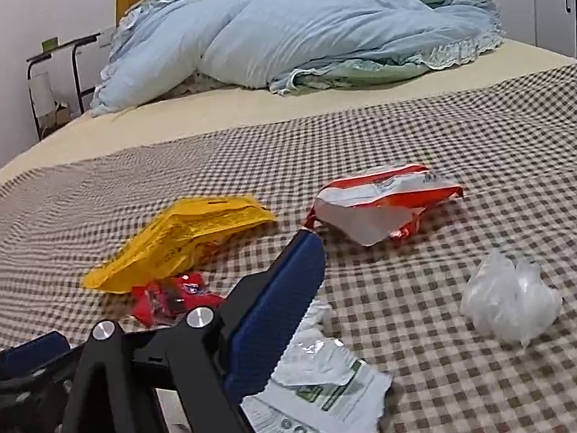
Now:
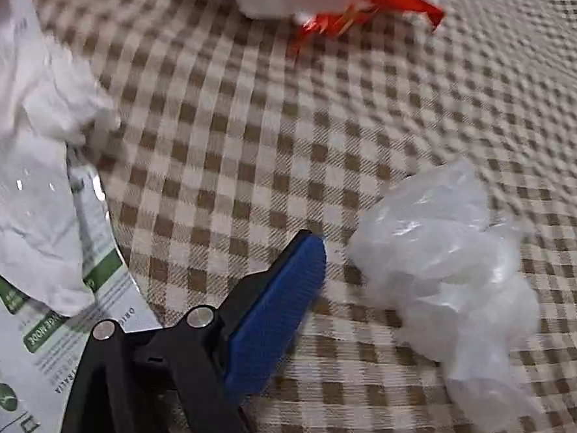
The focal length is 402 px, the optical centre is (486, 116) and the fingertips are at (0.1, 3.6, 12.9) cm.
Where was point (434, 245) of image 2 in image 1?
[493, 289]
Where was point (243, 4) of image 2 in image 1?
[361, 242]
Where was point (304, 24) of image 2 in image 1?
[396, 235]
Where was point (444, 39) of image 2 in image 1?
[477, 197]
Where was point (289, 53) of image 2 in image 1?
[398, 253]
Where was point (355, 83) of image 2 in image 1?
[439, 248]
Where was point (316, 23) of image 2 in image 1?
[402, 232]
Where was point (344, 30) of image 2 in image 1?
[418, 227]
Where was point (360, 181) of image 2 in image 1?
[458, 287]
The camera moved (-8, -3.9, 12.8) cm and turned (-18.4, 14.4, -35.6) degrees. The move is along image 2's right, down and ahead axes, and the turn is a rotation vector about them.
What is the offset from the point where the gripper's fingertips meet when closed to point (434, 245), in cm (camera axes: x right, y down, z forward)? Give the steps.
In image 1: (493, 289)
Lens distortion: too large to triangulate
Estimated depth ≈ 11.0 cm
Right of the camera ≈ -1.5 cm
Down from the camera ≈ 3.7 cm
Offset = (right, down, depth) − fingertips = (-1.5, 3.7, 11.0) − (0.1, 3.6, 12.9) = (-1.6, 0.1, -1.9) cm
Would closing now pinch that exact spot? yes
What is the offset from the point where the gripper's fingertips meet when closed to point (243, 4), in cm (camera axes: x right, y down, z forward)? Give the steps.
In image 1: (361, 242)
Lens distortion: too large to triangulate
Estimated depth ≈ 14.2 cm
Right of the camera ≈ -10.2 cm
Down from the camera ≈ -4.7 cm
Offset = (right, down, depth) − fingertips = (-10.2, -4.7, 14.2) − (0.1, 3.6, 12.9) = (-10.3, -8.3, 1.3) cm
Would closing now pinch that exact spot? no
